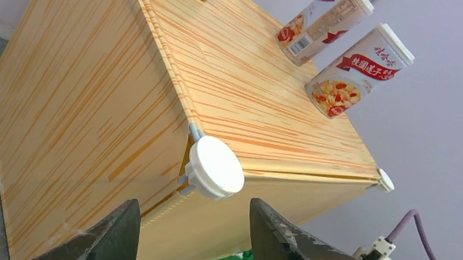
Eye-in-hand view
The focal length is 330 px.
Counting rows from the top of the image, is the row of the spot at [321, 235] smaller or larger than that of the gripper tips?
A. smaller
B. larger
B
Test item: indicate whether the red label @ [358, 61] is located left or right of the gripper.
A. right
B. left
A
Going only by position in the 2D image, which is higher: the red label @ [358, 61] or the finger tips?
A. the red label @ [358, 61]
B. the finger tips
A
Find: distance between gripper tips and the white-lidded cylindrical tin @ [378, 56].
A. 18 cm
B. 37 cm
B
